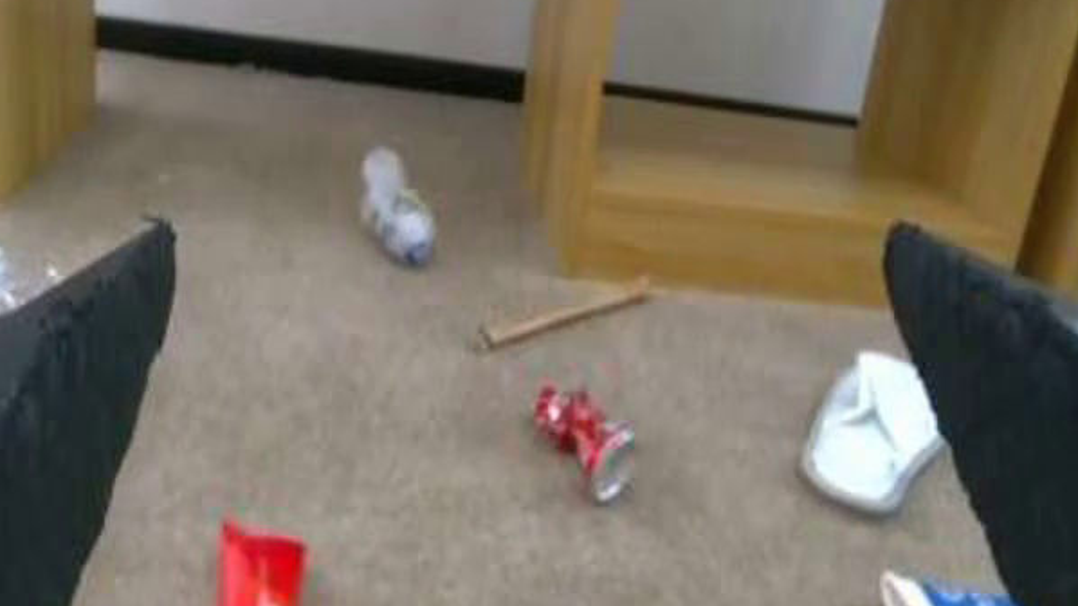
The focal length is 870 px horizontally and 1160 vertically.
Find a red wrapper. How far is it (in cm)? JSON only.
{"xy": [260, 565], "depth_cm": 56.1}
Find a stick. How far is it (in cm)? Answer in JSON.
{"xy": [494, 336], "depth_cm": 86.8}
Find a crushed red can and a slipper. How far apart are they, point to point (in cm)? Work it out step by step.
Crushed red can: at (566, 417), depth: about 73.0 cm
Slipper: at (873, 435), depth: about 78.8 cm
Offset across the image: about 29.0 cm
Depth offset = 78.8 - 73.0 = 5.8 cm
Total distance = sqrt(offset across the image^2 + depth offset^2) = sqrt(29.0^2 + 5.8^2) = 29.6 cm
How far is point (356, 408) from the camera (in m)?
0.755
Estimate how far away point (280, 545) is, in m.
0.585
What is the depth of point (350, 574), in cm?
59.4
